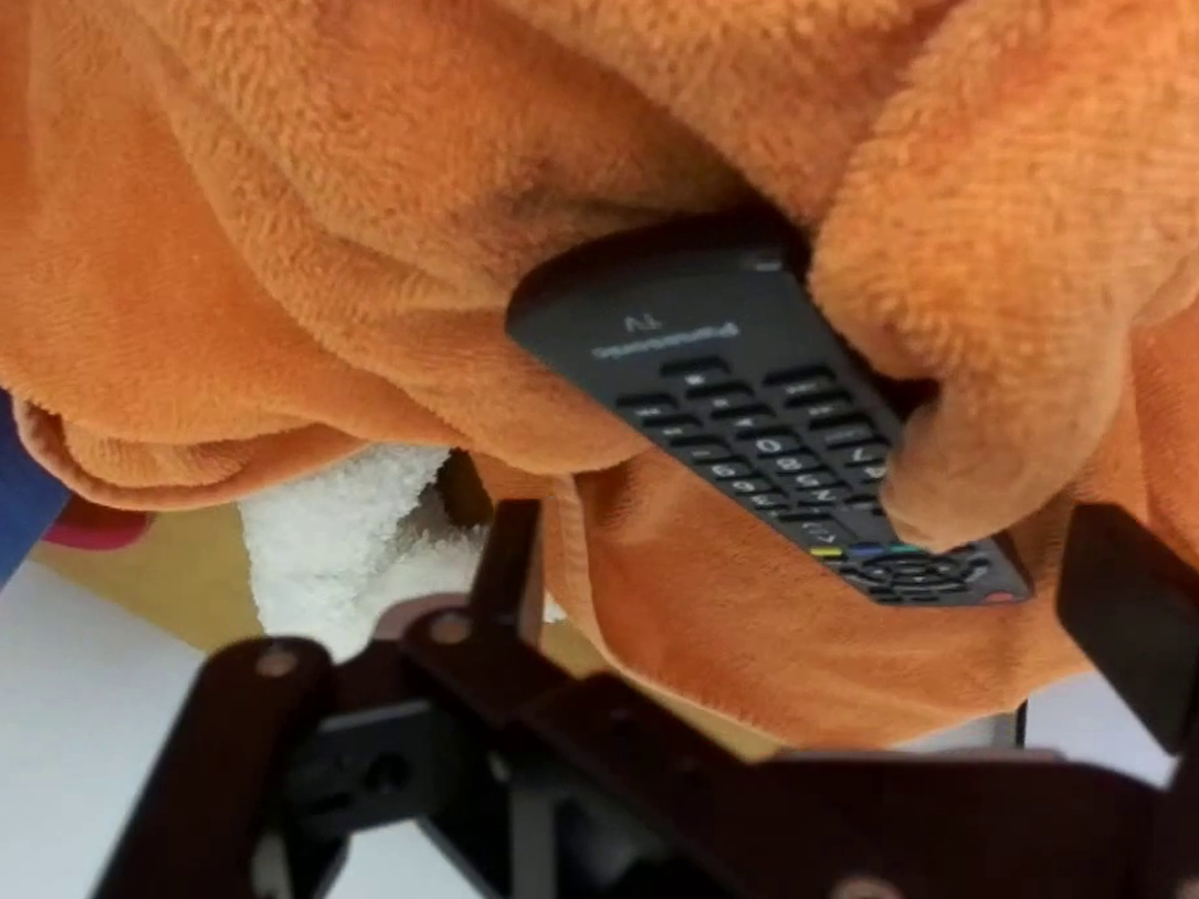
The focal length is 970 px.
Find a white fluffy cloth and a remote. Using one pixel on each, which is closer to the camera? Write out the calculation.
White fluffy cloth: pixel (340, 544), depth ≈ 28.9 cm
Remote: pixel (736, 404), depth ≈ 16.9 cm
Comparison: 16.9 < 28.9
Answer: remote
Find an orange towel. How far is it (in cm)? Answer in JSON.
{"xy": [292, 202], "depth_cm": 15.8}
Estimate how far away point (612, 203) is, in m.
0.148
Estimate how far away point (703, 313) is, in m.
0.144
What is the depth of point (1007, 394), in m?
0.120
